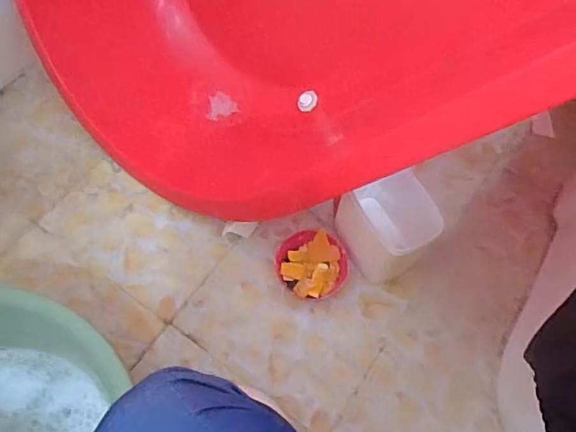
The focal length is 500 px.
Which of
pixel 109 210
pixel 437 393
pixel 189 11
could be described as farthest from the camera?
pixel 189 11

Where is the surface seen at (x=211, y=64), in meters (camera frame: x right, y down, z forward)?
(-0.153, -0.306, 1.004)

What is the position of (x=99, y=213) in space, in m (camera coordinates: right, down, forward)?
(-0.329, -0.005, 0.868)

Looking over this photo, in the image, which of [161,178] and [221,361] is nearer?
[221,361]

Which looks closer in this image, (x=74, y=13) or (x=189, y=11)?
(x=74, y=13)

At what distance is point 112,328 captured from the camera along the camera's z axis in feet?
2.582

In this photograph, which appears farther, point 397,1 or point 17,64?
point 17,64

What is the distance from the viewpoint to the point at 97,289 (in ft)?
2.699

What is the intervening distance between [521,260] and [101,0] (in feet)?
2.875

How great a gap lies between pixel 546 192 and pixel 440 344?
1.235 ft

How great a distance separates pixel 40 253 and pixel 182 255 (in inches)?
9.31

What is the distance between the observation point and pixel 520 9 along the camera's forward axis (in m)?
0.661

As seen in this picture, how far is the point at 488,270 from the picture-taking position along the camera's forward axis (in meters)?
0.862

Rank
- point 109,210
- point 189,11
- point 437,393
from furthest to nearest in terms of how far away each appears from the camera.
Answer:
point 189,11
point 109,210
point 437,393

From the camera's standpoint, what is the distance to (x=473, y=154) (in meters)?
0.958

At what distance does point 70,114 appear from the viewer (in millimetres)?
942

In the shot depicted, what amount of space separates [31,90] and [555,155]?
40.67 inches

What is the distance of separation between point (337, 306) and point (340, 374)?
10.6cm

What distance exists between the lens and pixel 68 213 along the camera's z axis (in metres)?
0.862

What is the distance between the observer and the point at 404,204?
79.5cm

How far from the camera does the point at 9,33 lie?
0.915 meters

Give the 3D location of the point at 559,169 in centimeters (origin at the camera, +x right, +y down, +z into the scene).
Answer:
(52.7, -9.0, 96.7)

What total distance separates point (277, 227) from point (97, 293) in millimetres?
321
